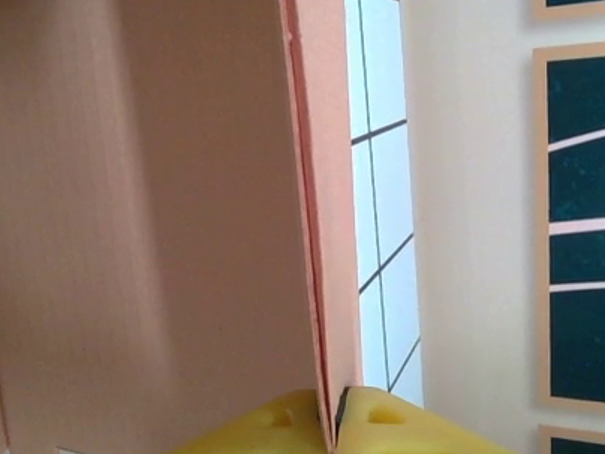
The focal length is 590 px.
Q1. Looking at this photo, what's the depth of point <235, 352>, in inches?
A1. Approx. 5.2 inches

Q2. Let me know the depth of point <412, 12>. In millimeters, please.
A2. Approx. 493 millimeters

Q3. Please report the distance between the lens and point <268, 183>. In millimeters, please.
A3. Approx. 119 millimeters

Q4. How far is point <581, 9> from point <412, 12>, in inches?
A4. Approx. 5.3 inches

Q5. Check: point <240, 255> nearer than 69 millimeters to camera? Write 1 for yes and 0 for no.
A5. 0

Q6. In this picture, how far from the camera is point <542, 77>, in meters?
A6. Approx. 0.481 meters

